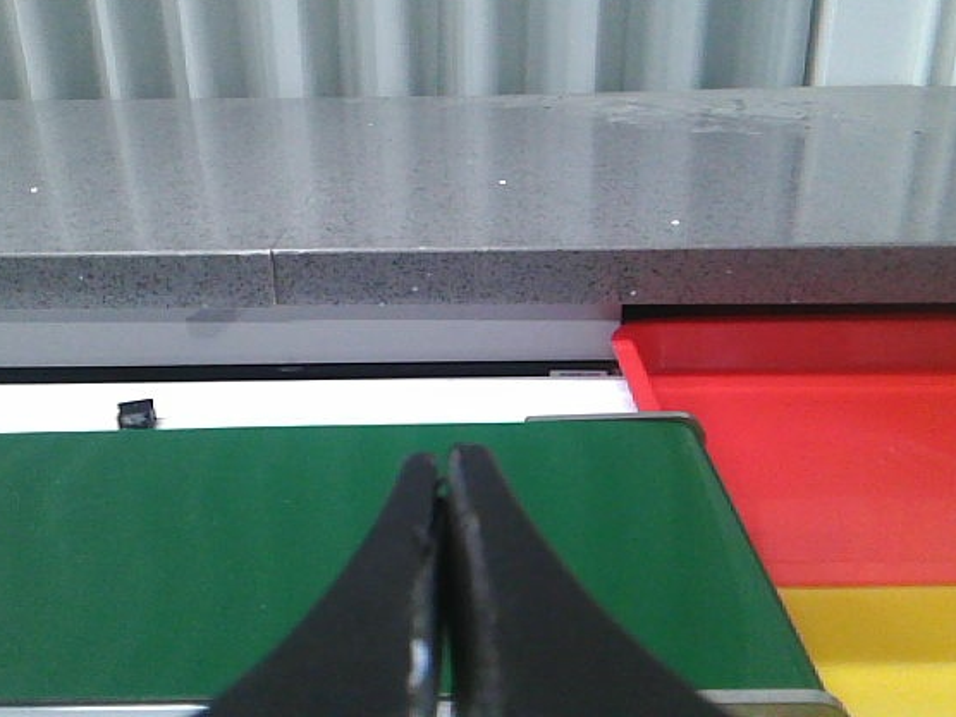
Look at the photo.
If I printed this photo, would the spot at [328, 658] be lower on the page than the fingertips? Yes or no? Yes.
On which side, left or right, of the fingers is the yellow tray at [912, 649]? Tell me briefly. Easy: right.
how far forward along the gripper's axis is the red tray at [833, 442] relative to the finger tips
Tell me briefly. About 12.5 inches.
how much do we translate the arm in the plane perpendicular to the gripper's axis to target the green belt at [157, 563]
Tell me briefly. Move 4.1 inches to the left and 5.0 inches down.
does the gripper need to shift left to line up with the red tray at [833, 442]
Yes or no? No
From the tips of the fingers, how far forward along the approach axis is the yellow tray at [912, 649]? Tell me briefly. Looks like 6.4 inches.
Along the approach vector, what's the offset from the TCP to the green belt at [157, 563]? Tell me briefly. Roughly 5.8 inches ahead of the tips.
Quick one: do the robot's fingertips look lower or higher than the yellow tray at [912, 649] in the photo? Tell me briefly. The robot's fingertips are higher in the photo.
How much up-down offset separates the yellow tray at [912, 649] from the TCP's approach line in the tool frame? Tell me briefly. Around 6.9 inches down, I think.
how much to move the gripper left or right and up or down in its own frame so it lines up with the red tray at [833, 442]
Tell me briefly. Shift 8.4 inches to the right and 7.0 inches down.
